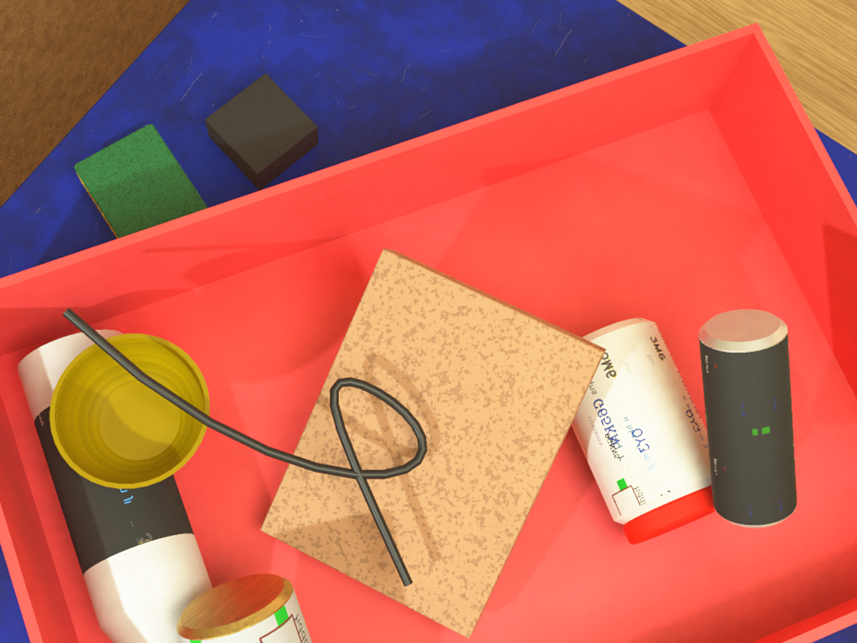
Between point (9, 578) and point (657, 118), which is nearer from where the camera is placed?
point (9, 578)

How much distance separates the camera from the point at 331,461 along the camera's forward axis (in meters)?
0.85

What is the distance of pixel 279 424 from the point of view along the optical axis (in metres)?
0.91

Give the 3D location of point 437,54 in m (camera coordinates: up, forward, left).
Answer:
(0.215, 1.012, -0.007)

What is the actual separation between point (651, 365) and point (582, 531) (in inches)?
5.30

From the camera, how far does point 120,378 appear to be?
825mm

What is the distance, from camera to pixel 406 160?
0.87 m

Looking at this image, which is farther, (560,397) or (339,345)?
(339,345)

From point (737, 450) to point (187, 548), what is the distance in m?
0.36

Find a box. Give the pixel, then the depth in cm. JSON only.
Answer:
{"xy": [474, 424], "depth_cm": 82.6}

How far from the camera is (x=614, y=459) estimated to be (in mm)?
846

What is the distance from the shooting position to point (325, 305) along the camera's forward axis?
938 millimetres

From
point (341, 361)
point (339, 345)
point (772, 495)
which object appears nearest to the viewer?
point (772, 495)

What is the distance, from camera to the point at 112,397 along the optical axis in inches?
32.50

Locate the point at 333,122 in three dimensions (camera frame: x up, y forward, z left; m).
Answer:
(0.157, 0.988, 0.075)

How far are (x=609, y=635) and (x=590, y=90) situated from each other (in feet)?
1.25

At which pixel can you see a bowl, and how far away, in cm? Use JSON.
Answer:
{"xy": [126, 414], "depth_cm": 82.3}

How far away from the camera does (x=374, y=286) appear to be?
835 millimetres

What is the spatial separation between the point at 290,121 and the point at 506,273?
20.0 cm
